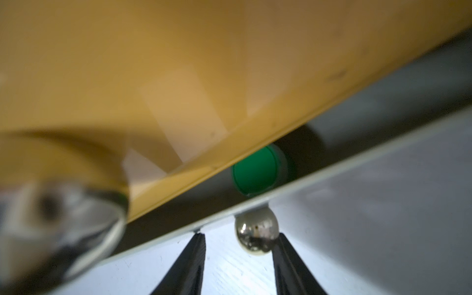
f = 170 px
> What is the current distance between the fingertips and the small shiny brass knob at pixel 253,234, in centimetres? Number only.
1.2
